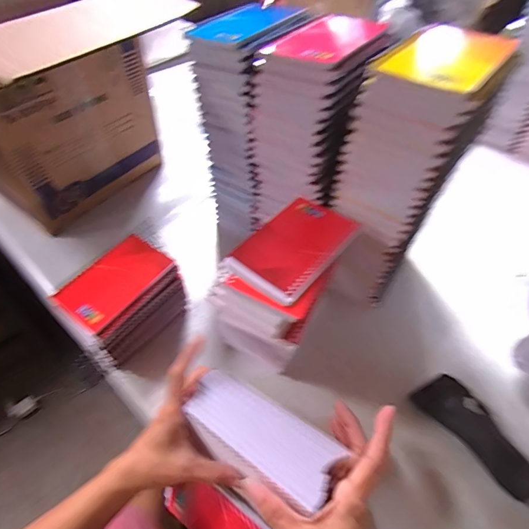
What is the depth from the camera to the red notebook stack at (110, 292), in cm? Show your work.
Opposite edges: (84, 330), (173, 260)
Actual size parallel to the image plane ≈ 14.4 cm
Apparent size = √((173 − 84)² + (330 − 260)²) = 113 px
Focal length ≈ 350 px
Distance from the camera = focal length × actual size ÷ apparent size = 350 × 14.4 ÷ 113 = 44.6 cm
